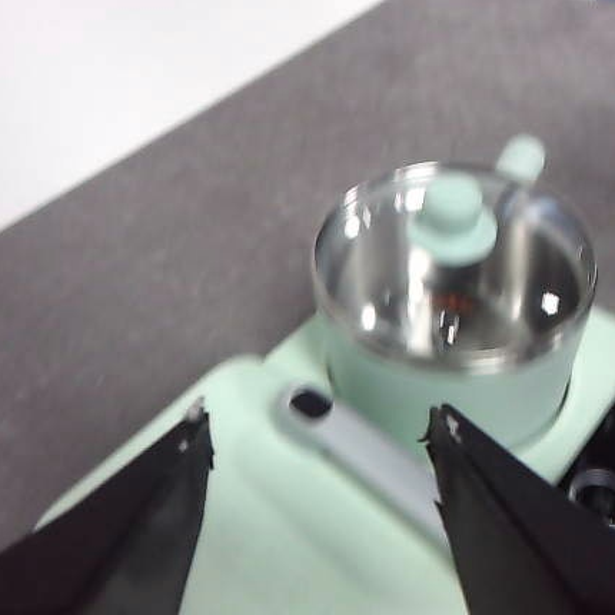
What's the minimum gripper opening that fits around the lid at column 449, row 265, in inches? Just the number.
6.1
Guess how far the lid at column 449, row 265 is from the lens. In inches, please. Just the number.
14.0
